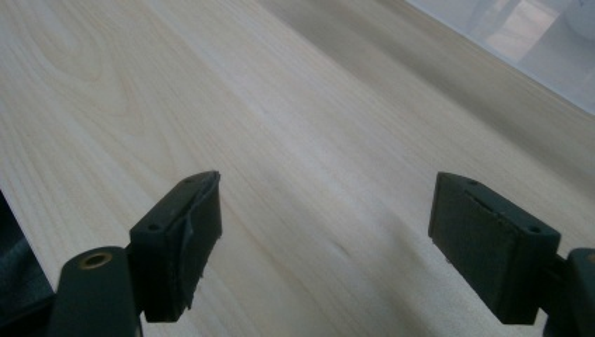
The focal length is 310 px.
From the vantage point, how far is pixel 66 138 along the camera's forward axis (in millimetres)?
144

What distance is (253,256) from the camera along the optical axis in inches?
4.73

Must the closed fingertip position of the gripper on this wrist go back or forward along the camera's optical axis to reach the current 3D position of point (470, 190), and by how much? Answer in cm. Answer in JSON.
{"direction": "back", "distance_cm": 3.2}

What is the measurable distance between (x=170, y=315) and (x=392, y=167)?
0.329 ft

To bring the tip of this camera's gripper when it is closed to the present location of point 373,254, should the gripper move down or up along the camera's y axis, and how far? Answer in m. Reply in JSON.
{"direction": "down", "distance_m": 0.027}

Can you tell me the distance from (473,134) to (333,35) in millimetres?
85

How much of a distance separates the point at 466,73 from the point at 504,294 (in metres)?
0.116

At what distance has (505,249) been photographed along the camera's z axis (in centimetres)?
6.7

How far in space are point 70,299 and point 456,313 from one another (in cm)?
11.7

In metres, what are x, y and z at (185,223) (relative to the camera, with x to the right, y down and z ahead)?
(-0.025, 0.013, 0.070)

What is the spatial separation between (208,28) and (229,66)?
0.099 ft

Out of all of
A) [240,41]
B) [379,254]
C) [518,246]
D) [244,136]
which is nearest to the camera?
[518,246]

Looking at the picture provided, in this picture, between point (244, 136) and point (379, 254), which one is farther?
point (244, 136)

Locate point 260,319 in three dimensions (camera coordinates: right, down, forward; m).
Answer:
(-0.013, 0.056, 0.112)

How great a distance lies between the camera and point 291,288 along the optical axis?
0.115 m

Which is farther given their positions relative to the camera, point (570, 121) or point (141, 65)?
point (141, 65)

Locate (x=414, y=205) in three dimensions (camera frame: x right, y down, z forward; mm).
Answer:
(48, 15, 125)

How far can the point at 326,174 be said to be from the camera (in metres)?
0.132

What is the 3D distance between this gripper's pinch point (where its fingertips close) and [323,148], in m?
0.029

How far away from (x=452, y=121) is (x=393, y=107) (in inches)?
1.07

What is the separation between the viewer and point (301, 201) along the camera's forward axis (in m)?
0.128

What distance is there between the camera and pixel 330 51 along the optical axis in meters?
0.157

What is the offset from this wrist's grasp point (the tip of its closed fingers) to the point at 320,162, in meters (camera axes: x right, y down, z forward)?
(0.002, -0.009, 0.022)

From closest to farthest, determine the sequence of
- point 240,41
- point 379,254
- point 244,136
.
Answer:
point 379,254 → point 244,136 → point 240,41

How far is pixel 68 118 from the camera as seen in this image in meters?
0.148

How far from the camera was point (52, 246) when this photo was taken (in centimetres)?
12.5
